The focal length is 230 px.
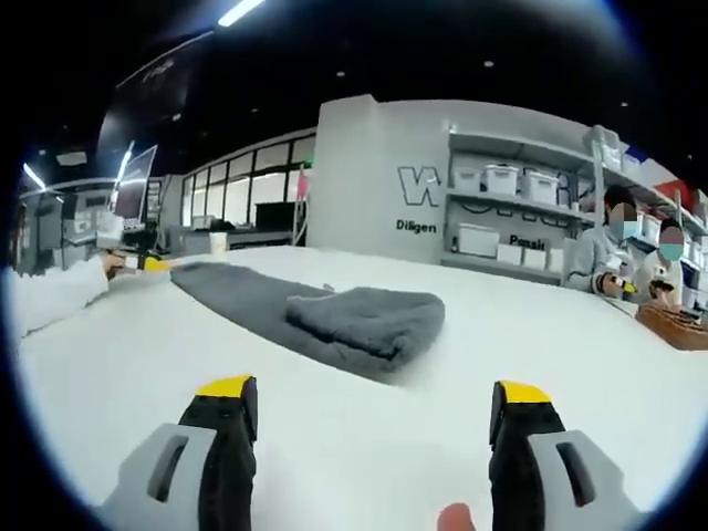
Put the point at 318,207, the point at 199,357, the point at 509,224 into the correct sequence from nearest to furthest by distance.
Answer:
1. the point at 199,357
2. the point at 509,224
3. the point at 318,207

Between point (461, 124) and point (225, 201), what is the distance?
4.939 meters

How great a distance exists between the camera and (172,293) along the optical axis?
1.075 ft

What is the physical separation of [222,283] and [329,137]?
287.8 centimetres

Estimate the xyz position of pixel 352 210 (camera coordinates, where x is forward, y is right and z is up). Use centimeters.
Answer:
(275.0, -17.2, 78.8)

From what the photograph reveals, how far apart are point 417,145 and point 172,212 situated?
253.73 inches

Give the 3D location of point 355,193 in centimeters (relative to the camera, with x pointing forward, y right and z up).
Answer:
(269.1, -13.1, 99.7)

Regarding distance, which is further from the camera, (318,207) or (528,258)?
(318,207)

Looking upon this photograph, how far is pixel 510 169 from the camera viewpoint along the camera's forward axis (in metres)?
1.493

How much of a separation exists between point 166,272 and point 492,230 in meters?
2.261

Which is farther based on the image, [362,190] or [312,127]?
[312,127]

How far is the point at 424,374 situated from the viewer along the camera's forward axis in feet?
0.672

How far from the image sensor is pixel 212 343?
0.685 feet

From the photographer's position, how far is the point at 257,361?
197mm

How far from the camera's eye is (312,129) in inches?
131.67

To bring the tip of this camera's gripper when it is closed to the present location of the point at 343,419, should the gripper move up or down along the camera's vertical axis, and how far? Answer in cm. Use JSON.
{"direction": "down", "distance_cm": 4.6}

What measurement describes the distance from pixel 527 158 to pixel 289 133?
12.366 ft

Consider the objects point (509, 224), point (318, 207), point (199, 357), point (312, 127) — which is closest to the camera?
point (199, 357)

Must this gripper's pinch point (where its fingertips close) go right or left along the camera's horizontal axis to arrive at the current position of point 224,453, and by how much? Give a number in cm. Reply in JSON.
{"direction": "left", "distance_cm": 6.5}

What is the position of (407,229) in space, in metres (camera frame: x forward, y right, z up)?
(2.607, 0.468, 0.529)

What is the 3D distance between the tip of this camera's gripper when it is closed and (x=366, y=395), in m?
0.061

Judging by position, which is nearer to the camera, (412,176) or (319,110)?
(412,176)

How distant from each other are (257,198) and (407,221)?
10.308ft

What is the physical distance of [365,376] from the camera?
0.197 meters

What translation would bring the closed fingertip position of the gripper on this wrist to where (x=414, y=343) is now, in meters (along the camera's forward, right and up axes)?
(0.070, 0.031, -0.004)

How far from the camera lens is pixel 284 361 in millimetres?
206

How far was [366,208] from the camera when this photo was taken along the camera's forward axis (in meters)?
2.712
